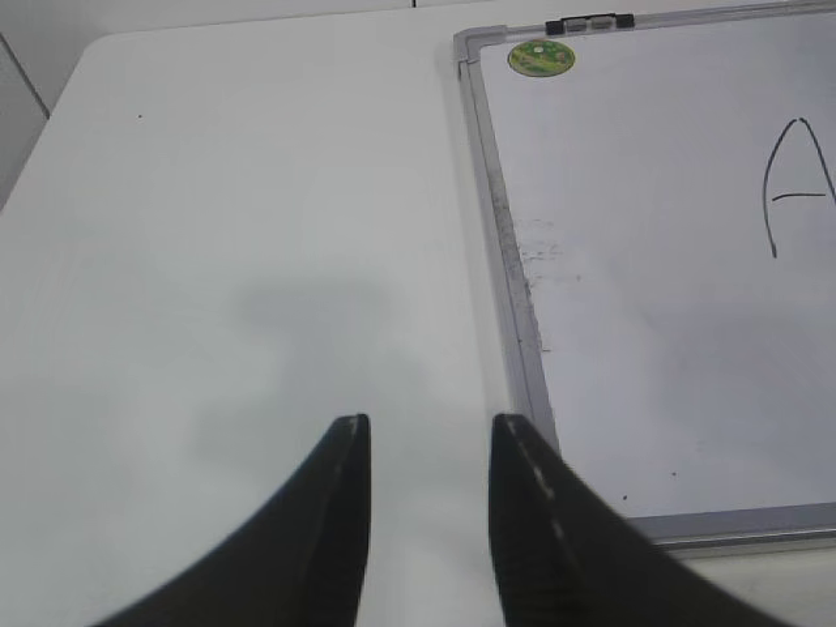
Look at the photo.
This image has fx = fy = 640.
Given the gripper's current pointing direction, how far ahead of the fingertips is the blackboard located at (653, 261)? 27.6 cm
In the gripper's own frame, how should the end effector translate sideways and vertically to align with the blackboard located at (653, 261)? right 13.9 cm and down 4.8 cm
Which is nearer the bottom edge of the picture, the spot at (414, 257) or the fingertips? the fingertips
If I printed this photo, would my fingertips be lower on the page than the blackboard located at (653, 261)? yes
